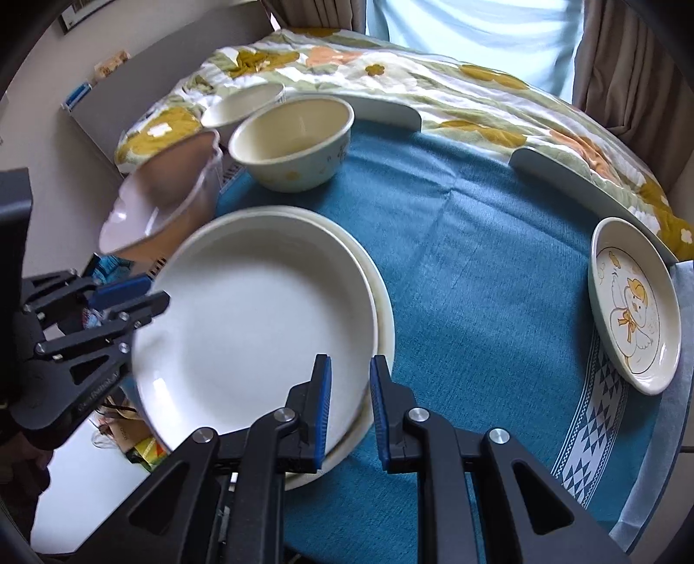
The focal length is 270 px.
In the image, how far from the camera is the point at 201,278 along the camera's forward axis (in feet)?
0.56

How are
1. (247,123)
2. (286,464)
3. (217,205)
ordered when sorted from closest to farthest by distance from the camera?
(286,464) → (247,123) → (217,205)

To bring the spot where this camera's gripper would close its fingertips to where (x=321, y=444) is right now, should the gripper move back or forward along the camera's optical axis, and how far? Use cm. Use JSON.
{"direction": "back", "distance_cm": 6.0}

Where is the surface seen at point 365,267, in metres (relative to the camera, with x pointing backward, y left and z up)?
(-0.155, -0.009, 0.017)

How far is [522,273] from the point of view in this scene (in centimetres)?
17.7

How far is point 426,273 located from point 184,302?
0.18 m

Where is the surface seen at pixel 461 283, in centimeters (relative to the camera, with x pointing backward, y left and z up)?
(-18.0, -8.1, 0.9)

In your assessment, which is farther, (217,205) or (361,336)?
(217,205)

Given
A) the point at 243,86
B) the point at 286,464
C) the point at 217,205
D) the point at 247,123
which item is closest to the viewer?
the point at 286,464

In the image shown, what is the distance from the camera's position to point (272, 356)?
6.02 inches

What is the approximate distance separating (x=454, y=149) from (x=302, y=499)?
12.80 inches

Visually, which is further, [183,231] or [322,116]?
[322,116]

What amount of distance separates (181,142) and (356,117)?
0.20m

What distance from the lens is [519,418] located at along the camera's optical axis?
0.14m

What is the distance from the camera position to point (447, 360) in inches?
6.36

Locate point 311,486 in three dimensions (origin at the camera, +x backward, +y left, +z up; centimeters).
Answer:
(-13.8, 2.4, -12.2)

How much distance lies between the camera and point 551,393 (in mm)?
140

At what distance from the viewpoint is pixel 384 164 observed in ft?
0.76

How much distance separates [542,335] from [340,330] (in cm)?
14.8

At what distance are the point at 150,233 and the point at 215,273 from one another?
6.7cm

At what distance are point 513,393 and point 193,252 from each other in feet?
0.81

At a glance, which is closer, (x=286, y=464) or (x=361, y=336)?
(x=286, y=464)

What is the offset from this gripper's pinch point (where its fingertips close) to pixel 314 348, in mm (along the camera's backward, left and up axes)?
(-25, 21, 6)

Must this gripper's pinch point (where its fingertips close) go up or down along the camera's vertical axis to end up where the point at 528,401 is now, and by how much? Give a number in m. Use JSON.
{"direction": "down", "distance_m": 0.035}

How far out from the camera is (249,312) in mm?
165

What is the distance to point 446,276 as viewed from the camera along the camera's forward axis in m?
0.18

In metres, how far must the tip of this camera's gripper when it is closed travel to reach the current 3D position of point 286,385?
0.04
